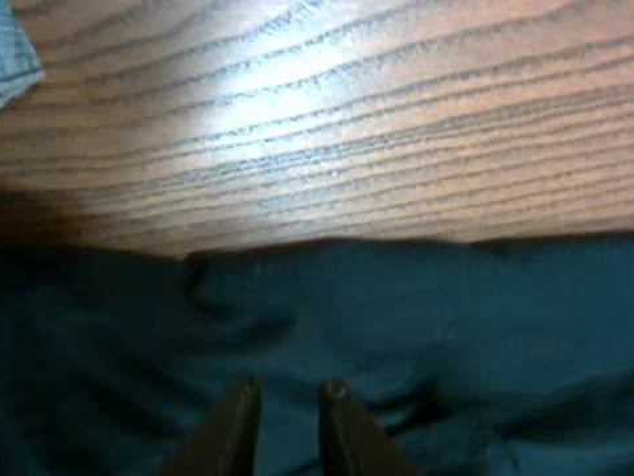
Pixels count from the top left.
Tell me how far into the scene the black cloth located at (422, 317) sits, measured from the camera. Use centimeters.
Looks like 20.4 centimeters.
What is the depth value of point (424, 19) in centimeters?
It's about 16.6 centimeters away.
I want to know how far point (424, 19) is from the black cloth located at (422, 317). Use centimeters.
Looks like 12.7 centimeters.
Is point (219, 212) out past 9 centimeters from the camera? Yes or no?
yes
Please report the distance between the lens and point (543, 245). Use centimeters.
About 21.4 centimeters from the camera.
Point (544, 267) is further than point (172, 398) by how much in centimeters?
by 3.5 centimeters
How far does point (181, 175) lie from the point of view of this shot in centimeters?
About 15.6 centimeters.
